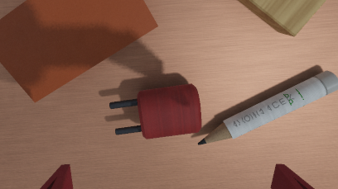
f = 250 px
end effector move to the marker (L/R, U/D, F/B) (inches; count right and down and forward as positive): (3, 0, 3)
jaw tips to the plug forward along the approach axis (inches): 2
